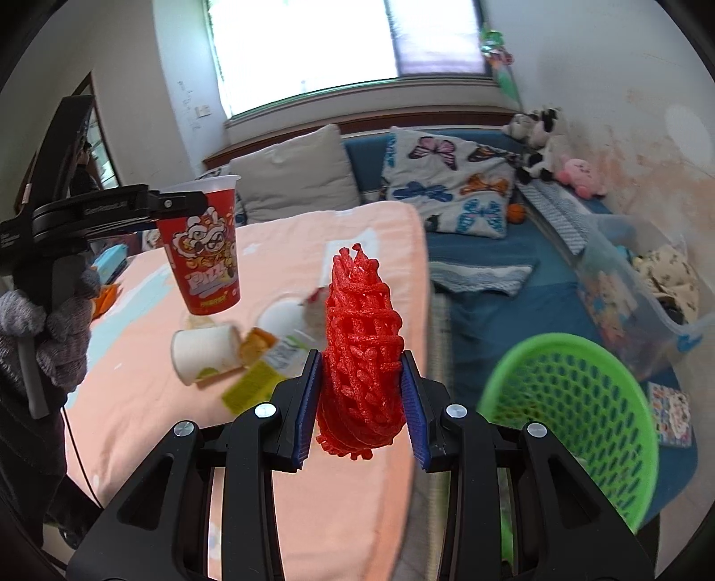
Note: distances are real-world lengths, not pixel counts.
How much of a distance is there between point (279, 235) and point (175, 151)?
4.908ft

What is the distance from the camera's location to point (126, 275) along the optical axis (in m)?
0.642

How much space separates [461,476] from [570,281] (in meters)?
0.933

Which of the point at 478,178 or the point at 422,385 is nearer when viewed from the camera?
the point at 422,385

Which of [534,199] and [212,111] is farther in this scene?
[212,111]

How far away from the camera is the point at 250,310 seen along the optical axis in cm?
40.1

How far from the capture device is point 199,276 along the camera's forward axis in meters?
0.200

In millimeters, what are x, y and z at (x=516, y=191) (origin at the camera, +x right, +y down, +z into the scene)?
(712, -438, 1055)

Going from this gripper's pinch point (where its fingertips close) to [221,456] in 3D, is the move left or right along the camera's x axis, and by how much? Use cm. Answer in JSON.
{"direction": "left", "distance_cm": 4.0}

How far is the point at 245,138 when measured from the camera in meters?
1.797

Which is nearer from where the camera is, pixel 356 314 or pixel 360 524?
pixel 356 314

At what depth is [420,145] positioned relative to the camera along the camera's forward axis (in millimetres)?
1049

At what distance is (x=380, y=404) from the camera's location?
101 millimetres

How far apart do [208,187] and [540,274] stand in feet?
3.015

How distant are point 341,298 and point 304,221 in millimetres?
522

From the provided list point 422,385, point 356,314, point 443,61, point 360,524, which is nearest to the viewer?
point 422,385

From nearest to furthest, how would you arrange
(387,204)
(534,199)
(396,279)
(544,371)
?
(544,371) → (396,279) → (387,204) → (534,199)

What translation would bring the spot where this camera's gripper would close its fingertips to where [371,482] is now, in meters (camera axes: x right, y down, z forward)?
(0.009, 0.131, 0.065)

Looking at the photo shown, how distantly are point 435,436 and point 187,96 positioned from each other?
2142mm

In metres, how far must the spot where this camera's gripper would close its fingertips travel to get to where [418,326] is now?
0.209

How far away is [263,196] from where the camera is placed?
123.1 centimetres

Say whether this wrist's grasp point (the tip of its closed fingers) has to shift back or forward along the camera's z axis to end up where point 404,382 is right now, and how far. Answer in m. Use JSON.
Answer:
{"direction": "back", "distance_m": 0.028}

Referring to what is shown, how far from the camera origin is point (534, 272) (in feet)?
2.538

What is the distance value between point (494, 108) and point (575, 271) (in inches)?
48.95

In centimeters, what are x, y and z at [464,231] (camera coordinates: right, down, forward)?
(40.3, -21.9, 99.4)

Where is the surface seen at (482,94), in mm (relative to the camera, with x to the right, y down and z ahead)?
(853, -1350, 1435)

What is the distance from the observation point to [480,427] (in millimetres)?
65
